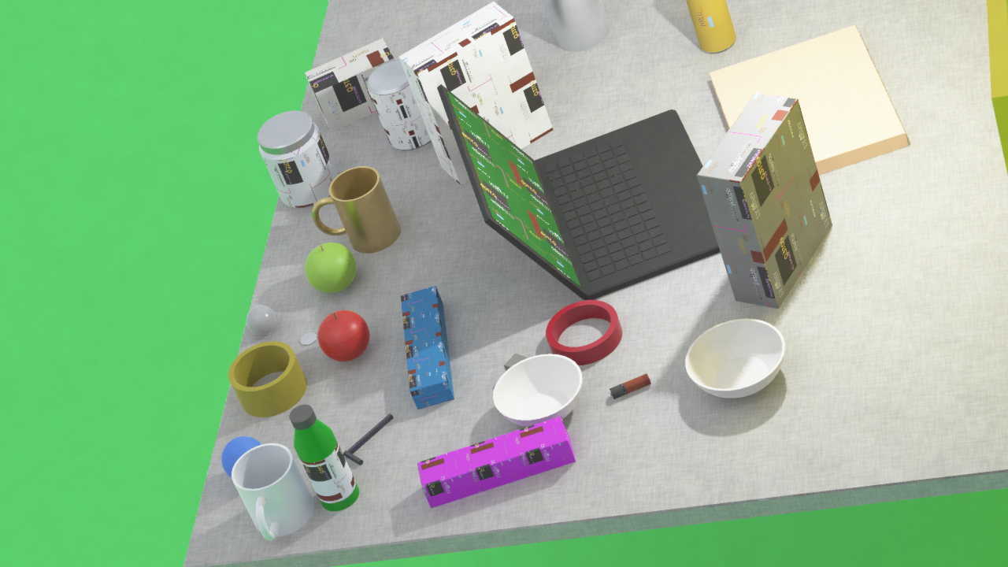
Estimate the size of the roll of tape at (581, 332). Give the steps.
Physical size ≈ 9.3 cm
Edges: (549, 344), (619, 320)
Size in pixels = √((619 − 549)² + (344 − 320)²) = 74 px
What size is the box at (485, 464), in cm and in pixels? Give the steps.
Physical size ≈ 18.7 cm
Edges: (421, 486), (569, 438)
Size in pixels = √((569 − 421)² + (486 − 438)²) = 156 px
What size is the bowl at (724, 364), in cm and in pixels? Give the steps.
Physical size ≈ 11.9 cm
Edges: (693, 380), (781, 336)
Size in pixels = √((781 − 693)² + (380 − 336)²) = 98 px
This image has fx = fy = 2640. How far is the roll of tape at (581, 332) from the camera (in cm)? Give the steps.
Depth = focal length × physical size ÷ size in pixels = 2640 × 9.3 ÷ 74 = 331.8 cm
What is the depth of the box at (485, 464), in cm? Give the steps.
Depth = focal length × physical size ÷ size in pixels = 2640 × 18.7 ÷ 156 = 316.5 cm
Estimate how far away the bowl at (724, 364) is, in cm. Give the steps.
Depth = focal length × physical size ÷ size in pixels = 2640 × 11.9 ÷ 98 = 320.6 cm
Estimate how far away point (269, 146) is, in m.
3.635
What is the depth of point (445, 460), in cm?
318.0
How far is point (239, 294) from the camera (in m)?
4.812
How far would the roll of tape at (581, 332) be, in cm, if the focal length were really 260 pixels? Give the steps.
Depth = focal length × physical size ÷ size in pixels = 260 × 9.3 ÷ 74 = 32.7 cm
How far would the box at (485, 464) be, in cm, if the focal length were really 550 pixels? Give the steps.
Depth = focal length × physical size ÷ size in pixels = 550 × 18.7 ÷ 156 = 65.9 cm
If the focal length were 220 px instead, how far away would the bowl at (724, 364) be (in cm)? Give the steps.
Depth = focal length × physical size ÷ size in pixels = 220 × 11.9 ÷ 98 = 26.7 cm
